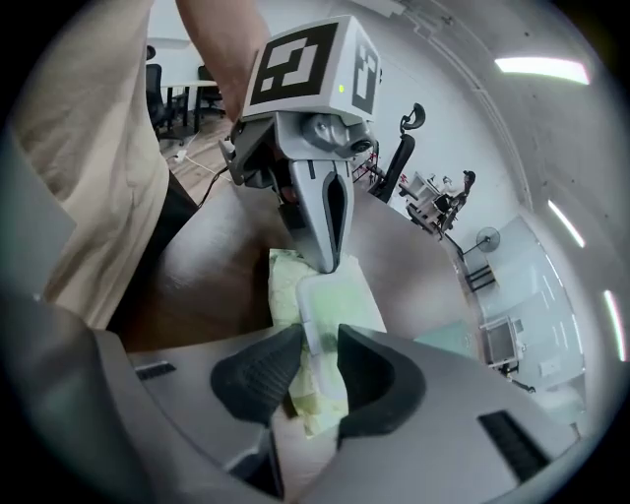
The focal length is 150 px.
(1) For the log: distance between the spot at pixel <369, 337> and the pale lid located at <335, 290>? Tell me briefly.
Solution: ~5.5 centimeters
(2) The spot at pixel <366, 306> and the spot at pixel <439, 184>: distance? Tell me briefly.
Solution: 406.4 centimeters
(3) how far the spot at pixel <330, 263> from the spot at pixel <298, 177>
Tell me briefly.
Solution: Straight line: 7.9 centimeters.
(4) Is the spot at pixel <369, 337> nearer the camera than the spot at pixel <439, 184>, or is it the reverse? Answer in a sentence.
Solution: Pretty sure it's the spot at pixel <369, 337>.
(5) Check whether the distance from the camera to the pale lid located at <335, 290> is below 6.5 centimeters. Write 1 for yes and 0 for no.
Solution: 0
